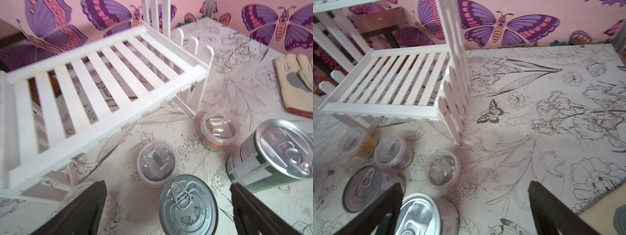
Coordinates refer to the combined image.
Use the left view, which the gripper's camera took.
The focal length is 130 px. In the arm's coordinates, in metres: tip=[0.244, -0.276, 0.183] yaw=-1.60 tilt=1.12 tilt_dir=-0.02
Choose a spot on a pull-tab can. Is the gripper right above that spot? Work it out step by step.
Pull-tab can: at (187, 205)
Spot straight below the gripper: (169, 203)
Error right in the image ≈ 0.023 m
Error up in the image ≈ -0.001 m
Image right, in the arm's axes = (cos(yaw), sin(yaw)) = (cos(-1.60), sin(-1.60)) = (-0.029, -1.000)
Image up, in the arm's axes = (-sin(yaw), cos(yaw)) = (1.000, -0.029)
Move = error right × image right + error up × image up = 0.023 × (-0.029, -1.000) + (-0.001) × (1.000, -0.029) = (-0.002, -0.023) m
Target = tip + move = (0.244, -0.276) + (-0.002, -0.023) = (0.242, -0.299) m
Length of the move = √((-0.002)² + (-0.023)²) = 0.023 m
Lined up (within 0.02 m)? 0.023 ≥ 0.02, so no
